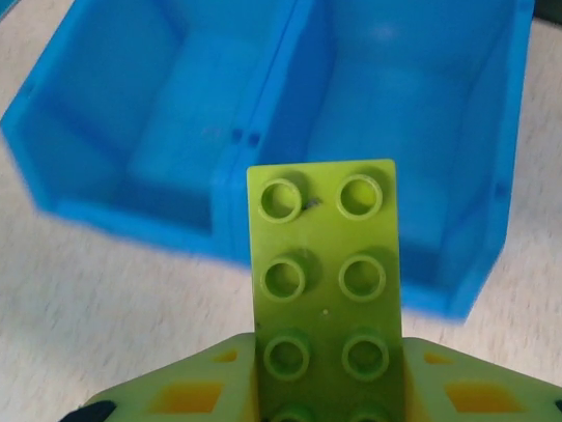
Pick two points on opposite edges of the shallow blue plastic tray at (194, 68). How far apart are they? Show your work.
Physical span ≈ 30.4 cm
Edges: (25, 84), (515, 143)
Span in the image = √((515 − 25)² + (143 − 84)²) = 494 px
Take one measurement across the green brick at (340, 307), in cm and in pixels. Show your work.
Physical span ≈ 3.0 cm
Edges: (254, 310), (400, 305)
Span in the image = √((400 − 254)² + (310 − 305)²) = 146 px
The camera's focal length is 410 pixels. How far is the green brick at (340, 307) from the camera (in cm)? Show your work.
Depth = focal length × physical span / span in the image = 410 × 3.0 / 146 = 8.4 cm
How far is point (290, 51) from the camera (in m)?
0.26
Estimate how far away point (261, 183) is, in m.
0.08
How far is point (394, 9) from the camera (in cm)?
31.9
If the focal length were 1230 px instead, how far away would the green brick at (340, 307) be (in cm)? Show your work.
Depth = focal length × physical span / span in the image = 1230 × 3.0 / 146 = 25.3 cm
